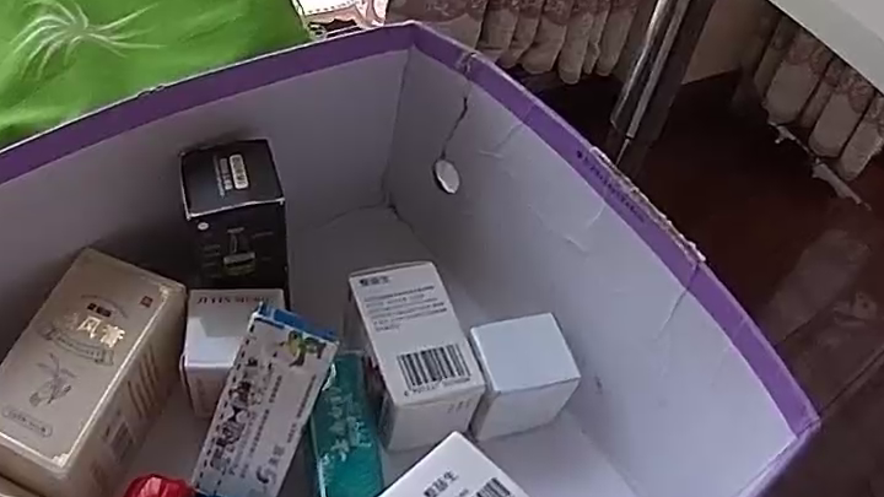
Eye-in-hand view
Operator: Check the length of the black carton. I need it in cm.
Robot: about 6.0 cm
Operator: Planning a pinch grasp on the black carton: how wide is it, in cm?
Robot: about 3.8 cm
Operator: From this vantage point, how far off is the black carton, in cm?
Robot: about 28.5 cm
